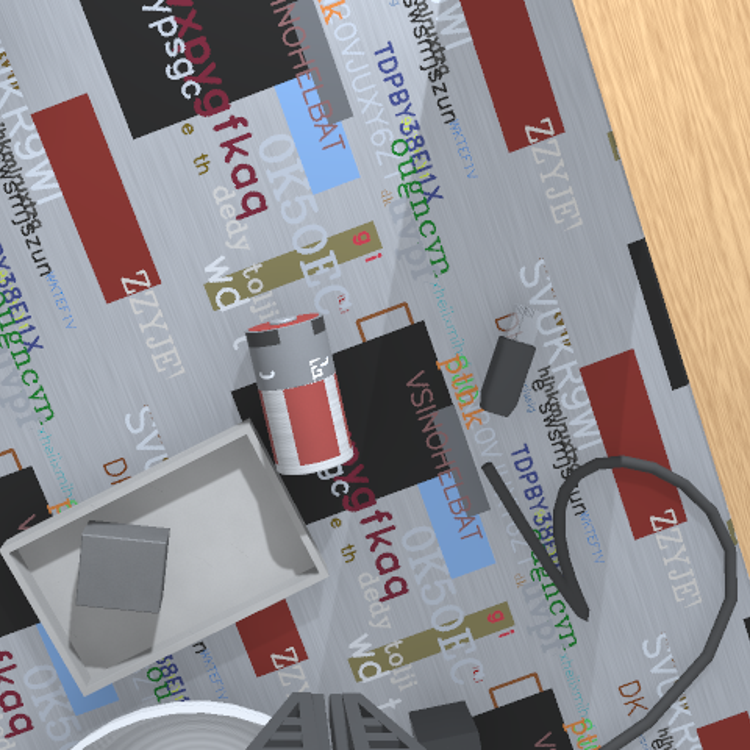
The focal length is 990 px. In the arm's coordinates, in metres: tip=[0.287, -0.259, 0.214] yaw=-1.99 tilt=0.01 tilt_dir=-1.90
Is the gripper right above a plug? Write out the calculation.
Plug: pixel (511, 361)
Spot straight below the gripper: (280, 398)
Error right in the picture ≈ 0.097 m
Error up in the picture ≈ 0.015 m
Picture right, in the arm's axes = (cos(yaw), sin(yaw)) = (cos(-1.99), sin(-1.99)) = (-0.407, -0.913)
Picture up, in the arm's axes = (-sin(yaw), cos(yaw)) = (0.913, -0.407)
Move = error right × picture right + error up × picture up = 0.097 × (-0.407, -0.913) + 0.015 × (0.913, -0.407) = (-0.026, -0.095) m
New position = tip + move = (0.287, -0.259) + (-0.026, -0.095) = (0.261, -0.354) m
Distance to move = √((-0.026)² + (-0.095)²) = 0.098 m
Lined up (within 0.02 m)? 0.098 ≥ 0.02, so no
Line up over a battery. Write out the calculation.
Battery: pixel (300, 394)
Spot straight below the gripper: (280, 398)
Error right in the picture ≈ 0.009 m
Error up in the picture ≈ 0.003 m
Picture right, in the arm's axes = (cos(yaw), sin(yaw)) = (cos(-1.99), sin(-1.99)) = (-0.407, -0.913)
Picture up, in the arm's axes = (-sin(yaw), cos(yaw)) = (0.913, -0.407)
Move = error right × picture right + error up × picture up = 0.009 × (-0.407, -0.913) + 0.003 × (0.913, -0.407) = (-0.001, -0.009) m
New position = tip + move = (0.287, -0.259) + (-0.001, -0.009) = (0.286, -0.268) m
Distance to move = √((-0.001)² + (-0.009)²) = 0.009 m
Lined up before moving (within 0.02 m)? 0.009 < 0.02, so yes
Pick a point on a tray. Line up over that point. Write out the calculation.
Tray: pixel (208, 566)
Spot straight below the gripper: (280, 398)
Error right in the picture ≈ -0.029 m
Error up in the picture ≈ -0.081 m
Picture right, in the arm's axes = (cos(yaw), sin(yaw)) = (cos(-1.99), sin(-1.99)) = (-0.407, -0.913)
Picture up, in the arm's axes = (-sin(yaw), cos(yaw)) = (0.913, -0.407)
Move = error right × picture right + error up × picture up = -0.029 × (-0.407, -0.913) + (-0.081) × (0.913, -0.407) = (-0.062, 0.059) m
New position = tip + move = (0.287, -0.259) + (-0.062, 0.059) = (0.225, -0.200) m
Distance to move = √((-0.062)² + 0.059²) = 0.086 m
Lined up before moving (within 0.02 m)? 0.086 ≥ 0.02, so no
